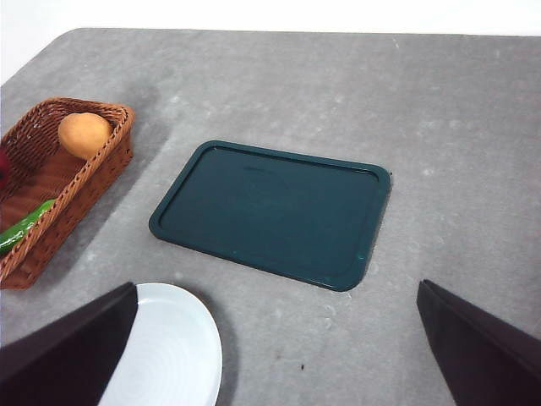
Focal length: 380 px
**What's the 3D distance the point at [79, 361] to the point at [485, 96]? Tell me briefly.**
The distance from the point at [79, 361] to the point at [485, 96] is 534 mm.

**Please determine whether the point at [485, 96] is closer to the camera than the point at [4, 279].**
no

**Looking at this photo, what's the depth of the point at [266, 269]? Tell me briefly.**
The distance from the camera to the point at [266, 269] is 400 mm.

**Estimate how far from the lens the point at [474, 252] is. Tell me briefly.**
The camera sees the point at [474, 252] at a depth of 371 mm.

